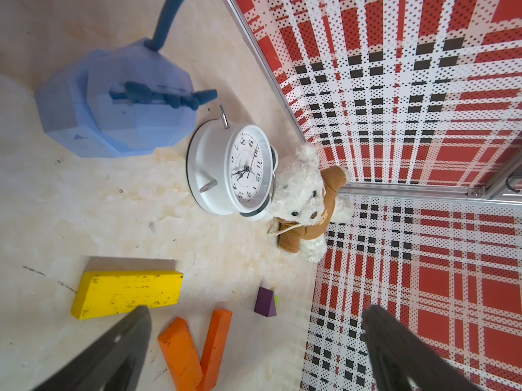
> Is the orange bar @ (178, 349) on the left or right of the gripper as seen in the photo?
left
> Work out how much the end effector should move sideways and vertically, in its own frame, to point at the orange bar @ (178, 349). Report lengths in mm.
84 to the left, 161 down
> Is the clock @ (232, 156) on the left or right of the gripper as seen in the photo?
left
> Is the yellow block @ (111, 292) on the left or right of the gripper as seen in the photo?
left
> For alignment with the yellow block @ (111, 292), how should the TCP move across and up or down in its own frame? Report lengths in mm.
114 to the left, 55 down
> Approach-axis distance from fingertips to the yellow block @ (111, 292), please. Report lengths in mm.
60
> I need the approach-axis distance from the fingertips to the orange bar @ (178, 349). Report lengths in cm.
7.9
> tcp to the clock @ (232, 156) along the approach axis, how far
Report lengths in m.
0.177
